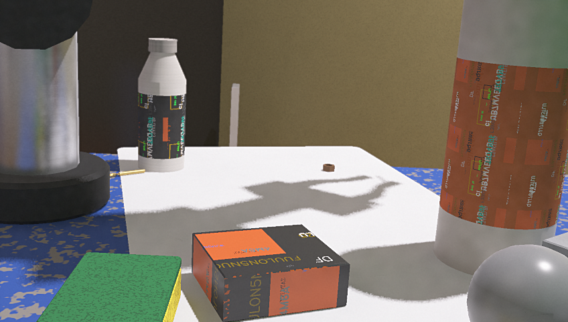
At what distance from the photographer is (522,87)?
0.443m

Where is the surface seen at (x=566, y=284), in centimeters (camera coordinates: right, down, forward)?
(14.4, 6.3, 33.3)

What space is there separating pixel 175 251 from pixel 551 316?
273 millimetres

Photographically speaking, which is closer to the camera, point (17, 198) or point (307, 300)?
point (307, 300)

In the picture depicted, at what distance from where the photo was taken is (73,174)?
1.828 feet

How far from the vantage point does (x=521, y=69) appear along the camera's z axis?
1.445 feet

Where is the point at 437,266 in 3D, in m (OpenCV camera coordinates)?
(0.116, 0.080, 0.495)

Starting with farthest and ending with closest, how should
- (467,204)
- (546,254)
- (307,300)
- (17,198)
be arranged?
(17,198), (467,204), (307,300), (546,254)

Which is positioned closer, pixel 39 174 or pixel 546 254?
pixel 546 254

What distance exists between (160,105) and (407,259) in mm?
322

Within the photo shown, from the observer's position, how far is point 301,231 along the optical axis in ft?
1.526

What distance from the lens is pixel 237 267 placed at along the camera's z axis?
397 millimetres

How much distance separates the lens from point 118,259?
402 millimetres

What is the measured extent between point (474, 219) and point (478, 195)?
0.059ft

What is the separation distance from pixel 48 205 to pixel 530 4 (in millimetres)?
394

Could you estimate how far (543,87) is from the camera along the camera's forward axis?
0.442 m

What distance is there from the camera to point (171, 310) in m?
0.372

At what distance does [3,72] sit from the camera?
52.5 centimetres

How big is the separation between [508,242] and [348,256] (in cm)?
11.8

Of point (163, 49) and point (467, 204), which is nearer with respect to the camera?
point (467, 204)

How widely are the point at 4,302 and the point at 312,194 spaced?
33.4cm

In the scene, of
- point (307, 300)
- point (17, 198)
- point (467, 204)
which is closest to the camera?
point (307, 300)

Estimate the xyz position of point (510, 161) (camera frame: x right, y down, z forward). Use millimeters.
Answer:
(158, 0, 455)
